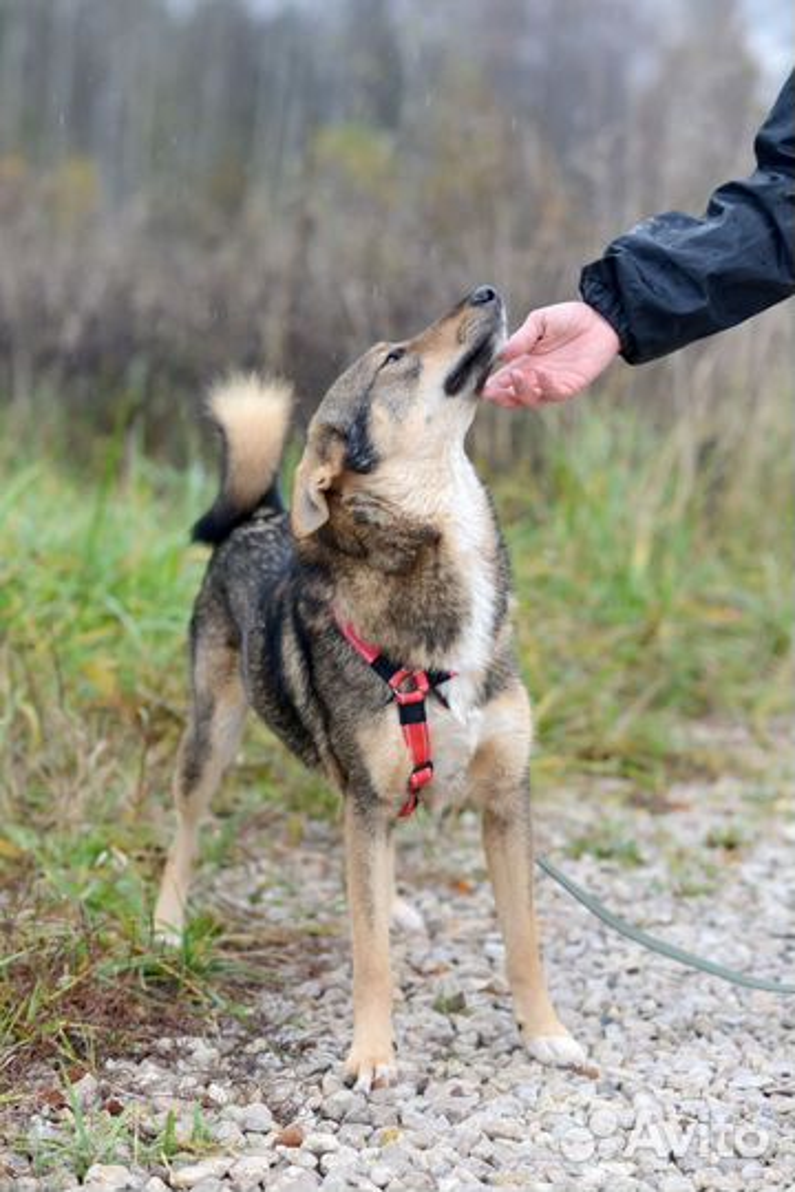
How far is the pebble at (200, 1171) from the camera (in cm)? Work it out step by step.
Opposite edges: (169, 1180), (229, 1165)
Actual size ≈ 11.6 cm
Size in the image = √((229 - 169)² + (1180 - 1165)²) = 62 px
Focal length ≈ 1530 px
Distance from the camera = focal length · actual size / size in the image = 1530 · 11.6 / 62 = 286.3 cm
